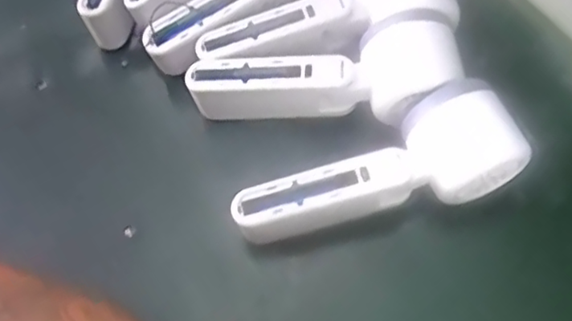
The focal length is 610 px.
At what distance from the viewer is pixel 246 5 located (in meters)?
0.386

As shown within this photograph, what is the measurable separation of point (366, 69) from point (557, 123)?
0.124m

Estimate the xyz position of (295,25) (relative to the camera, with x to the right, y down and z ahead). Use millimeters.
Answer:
(6, -84, 378)

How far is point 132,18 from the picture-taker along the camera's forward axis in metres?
0.397

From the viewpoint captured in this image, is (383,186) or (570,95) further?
(570,95)

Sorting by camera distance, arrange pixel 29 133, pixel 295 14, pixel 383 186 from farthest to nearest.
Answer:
pixel 29 133, pixel 295 14, pixel 383 186

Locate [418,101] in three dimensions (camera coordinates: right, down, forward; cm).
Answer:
(7.7, -3.4, 34.9)

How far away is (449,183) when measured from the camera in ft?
1.096

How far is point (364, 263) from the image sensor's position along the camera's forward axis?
0.355 meters

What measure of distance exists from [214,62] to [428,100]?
0.132 m

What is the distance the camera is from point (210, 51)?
377mm

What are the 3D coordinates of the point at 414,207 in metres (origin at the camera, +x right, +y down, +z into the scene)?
(0.076, 0.028, 0.359)

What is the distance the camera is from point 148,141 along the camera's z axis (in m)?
0.430

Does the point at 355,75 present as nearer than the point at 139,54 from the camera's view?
Yes

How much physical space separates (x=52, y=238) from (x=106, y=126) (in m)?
0.098

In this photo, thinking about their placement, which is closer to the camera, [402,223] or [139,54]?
[402,223]

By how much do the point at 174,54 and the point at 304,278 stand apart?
0.161m

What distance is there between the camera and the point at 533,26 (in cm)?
41.1

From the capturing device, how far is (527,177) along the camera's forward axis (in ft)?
1.193

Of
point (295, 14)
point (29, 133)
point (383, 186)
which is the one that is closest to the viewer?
point (383, 186)

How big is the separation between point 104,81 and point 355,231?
0.202 meters

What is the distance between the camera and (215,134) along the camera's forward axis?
1.410 ft
